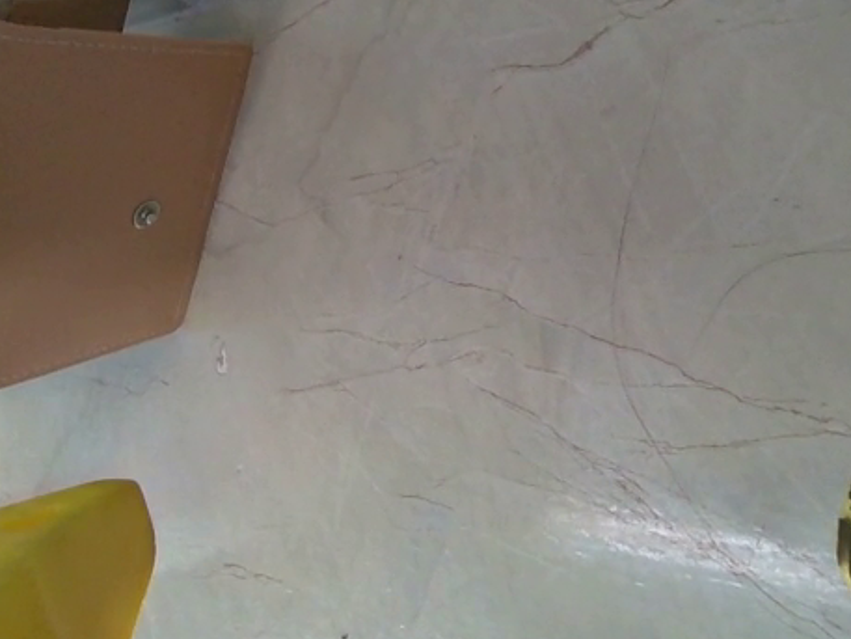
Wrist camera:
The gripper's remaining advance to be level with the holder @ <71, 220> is 10.9 centimetres.
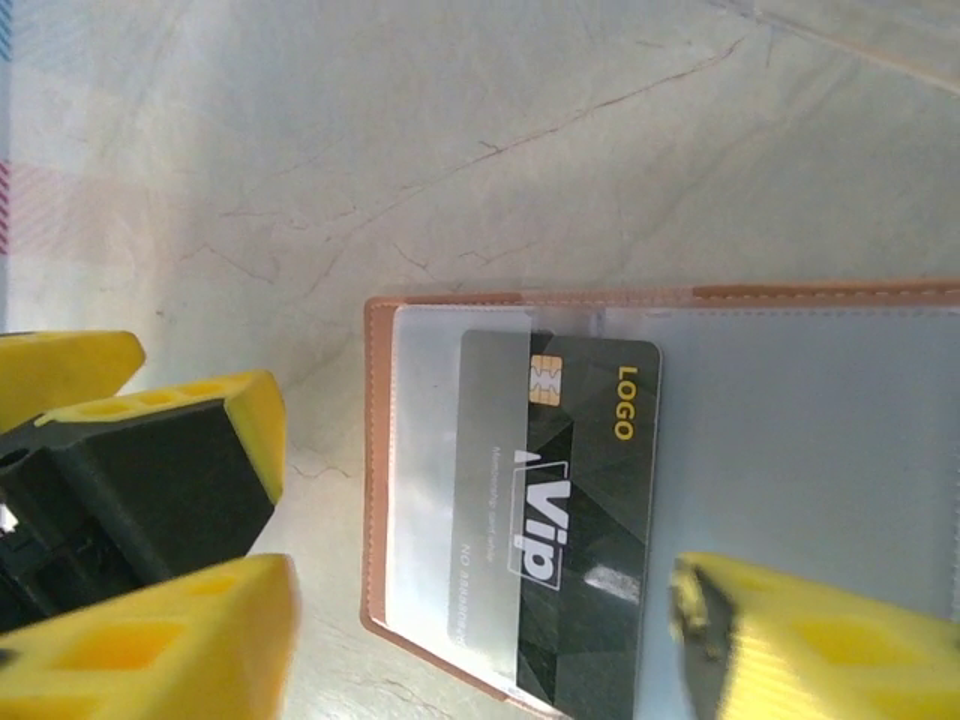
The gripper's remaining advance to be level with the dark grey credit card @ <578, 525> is 4.2 centimetres.
